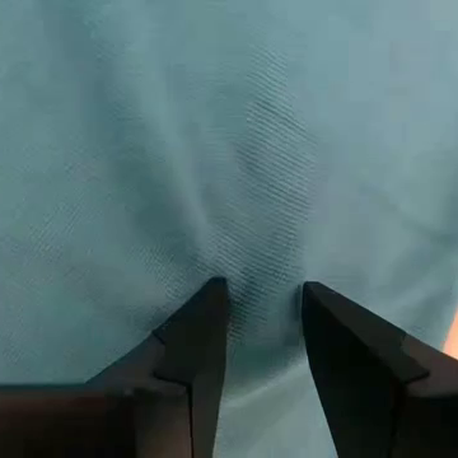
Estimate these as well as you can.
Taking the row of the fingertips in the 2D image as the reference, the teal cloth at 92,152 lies above it.
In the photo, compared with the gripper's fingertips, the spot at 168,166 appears higher.
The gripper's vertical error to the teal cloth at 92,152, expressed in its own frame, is 40 mm up.
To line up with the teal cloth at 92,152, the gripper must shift left.
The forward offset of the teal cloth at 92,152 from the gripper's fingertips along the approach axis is 7 mm.
